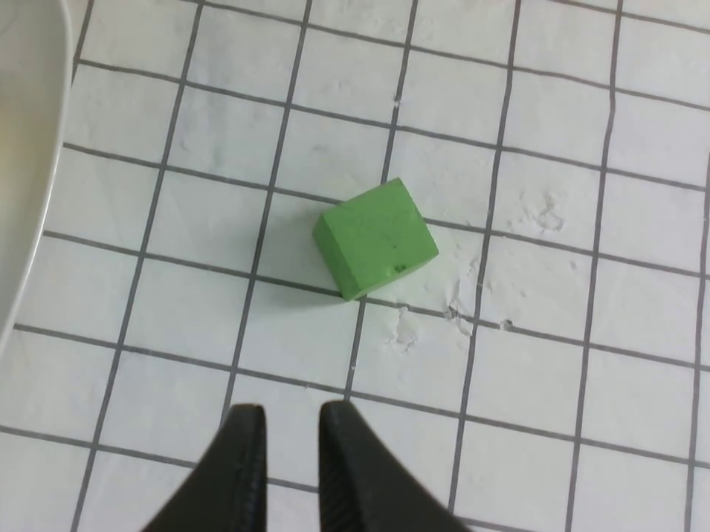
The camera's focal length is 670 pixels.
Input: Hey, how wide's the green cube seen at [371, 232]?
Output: 4.2 cm
